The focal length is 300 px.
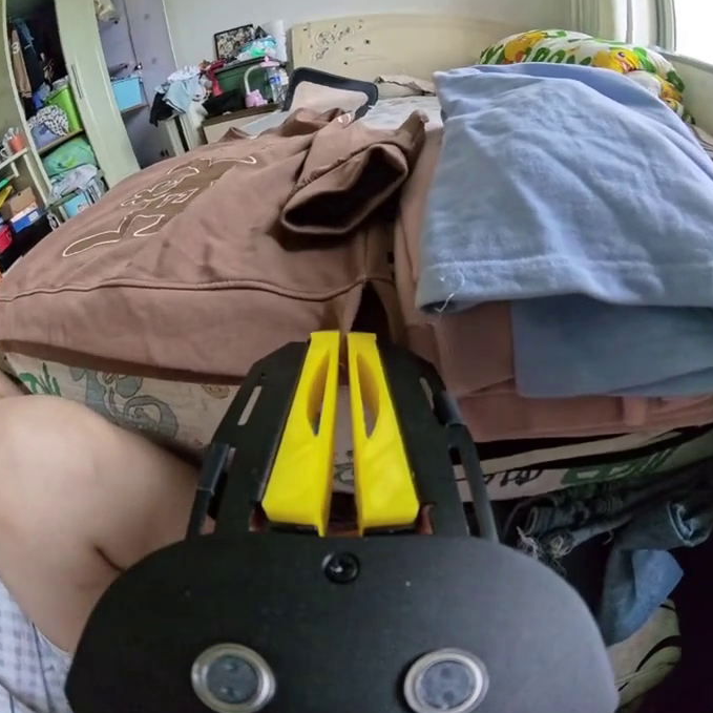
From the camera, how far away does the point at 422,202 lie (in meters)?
0.219

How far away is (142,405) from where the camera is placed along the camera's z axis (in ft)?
0.862

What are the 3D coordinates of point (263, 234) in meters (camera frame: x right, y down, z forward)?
(-0.086, -0.112, 0.251)

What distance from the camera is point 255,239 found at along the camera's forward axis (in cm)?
24.6

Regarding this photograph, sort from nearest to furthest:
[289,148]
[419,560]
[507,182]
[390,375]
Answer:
[419,560] → [390,375] → [507,182] → [289,148]

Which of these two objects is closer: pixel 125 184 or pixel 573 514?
pixel 573 514

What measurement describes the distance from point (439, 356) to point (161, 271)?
0.230m

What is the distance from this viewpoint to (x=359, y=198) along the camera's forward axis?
245mm

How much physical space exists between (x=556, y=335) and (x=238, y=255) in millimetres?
237

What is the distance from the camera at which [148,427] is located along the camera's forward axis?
11.16 inches

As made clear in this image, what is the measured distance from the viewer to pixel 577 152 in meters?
0.117

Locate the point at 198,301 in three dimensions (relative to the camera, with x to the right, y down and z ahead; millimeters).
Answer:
(-118, -40, 200)

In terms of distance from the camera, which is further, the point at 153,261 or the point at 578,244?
the point at 153,261

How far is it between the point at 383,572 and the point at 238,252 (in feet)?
0.811

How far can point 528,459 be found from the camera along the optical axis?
0.625 ft

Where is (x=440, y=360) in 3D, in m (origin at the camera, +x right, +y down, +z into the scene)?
(0.050, 0.003, 0.172)

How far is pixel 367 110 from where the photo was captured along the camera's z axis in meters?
1.015

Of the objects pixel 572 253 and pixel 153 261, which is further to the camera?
pixel 153 261

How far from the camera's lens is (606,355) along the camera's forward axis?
0.124 m

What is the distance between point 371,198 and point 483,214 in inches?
5.19

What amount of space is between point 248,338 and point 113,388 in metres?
0.201

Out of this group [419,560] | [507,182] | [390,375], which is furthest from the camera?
[507,182]

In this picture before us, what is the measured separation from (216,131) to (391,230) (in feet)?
7.352
